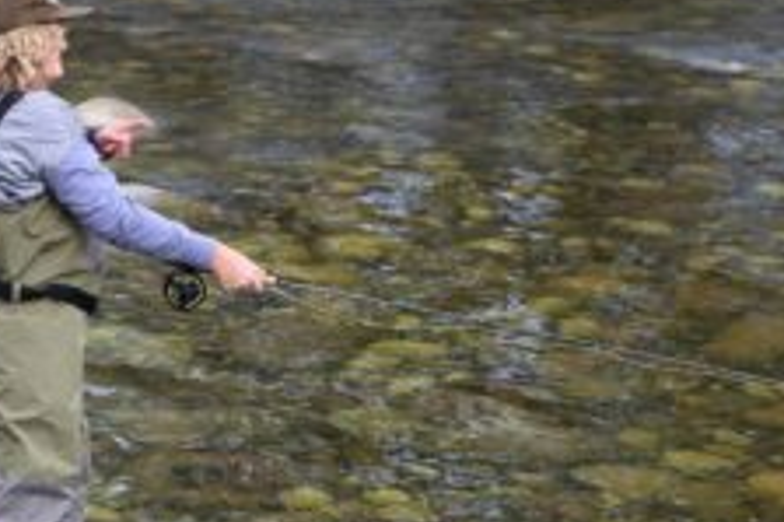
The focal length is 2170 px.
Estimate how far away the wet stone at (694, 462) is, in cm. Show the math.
Edge pixels: (661, 458), (734, 467)
Real size ≈ 24.9 cm
Size in the image = √((734 − 661)² + (467 − 458)²) = 74 px
Depth = focal length × real size ÷ size in the image = 2170 × 24.9 ÷ 74 = 730.2 cm
